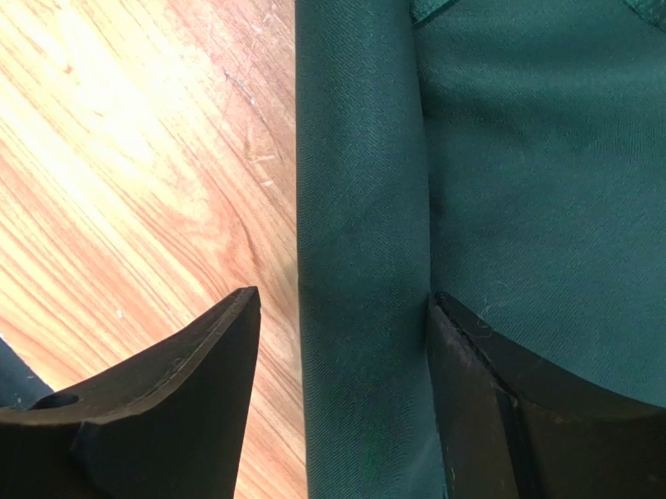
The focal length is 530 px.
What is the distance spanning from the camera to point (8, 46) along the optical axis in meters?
0.159

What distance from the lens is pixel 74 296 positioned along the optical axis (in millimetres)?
178

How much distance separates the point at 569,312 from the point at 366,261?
3.05 inches

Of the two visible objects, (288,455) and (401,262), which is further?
(288,455)

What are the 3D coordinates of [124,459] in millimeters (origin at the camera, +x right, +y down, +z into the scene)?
(-24, 25, 63)

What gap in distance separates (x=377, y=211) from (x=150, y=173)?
0.075m

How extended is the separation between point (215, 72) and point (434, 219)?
0.081 meters

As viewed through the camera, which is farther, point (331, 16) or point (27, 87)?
point (27, 87)

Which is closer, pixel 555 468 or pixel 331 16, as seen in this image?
pixel 555 468

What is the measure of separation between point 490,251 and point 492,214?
0.48 inches

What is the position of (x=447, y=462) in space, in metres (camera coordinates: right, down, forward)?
(0.025, 0.047, 0.116)

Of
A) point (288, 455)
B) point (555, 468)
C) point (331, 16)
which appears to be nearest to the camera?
point (555, 468)

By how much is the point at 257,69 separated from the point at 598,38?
0.102 metres

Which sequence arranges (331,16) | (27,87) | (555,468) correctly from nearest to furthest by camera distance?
1. (555,468)
2. (331,16)
3. (27,87)

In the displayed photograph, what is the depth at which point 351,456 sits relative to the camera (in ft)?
0.516

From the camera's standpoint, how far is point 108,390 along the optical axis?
3.16 inches

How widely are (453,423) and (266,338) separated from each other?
8.6 centimetres

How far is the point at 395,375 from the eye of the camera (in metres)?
0.154

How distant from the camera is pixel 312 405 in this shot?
6.17 inches

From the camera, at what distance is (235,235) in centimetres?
17.2

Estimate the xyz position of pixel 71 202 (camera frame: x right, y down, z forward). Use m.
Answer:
(-0.084, -0.015, 0.171)

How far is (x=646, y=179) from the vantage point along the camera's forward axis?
6.49 inches

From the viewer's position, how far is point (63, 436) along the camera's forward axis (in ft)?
0.162
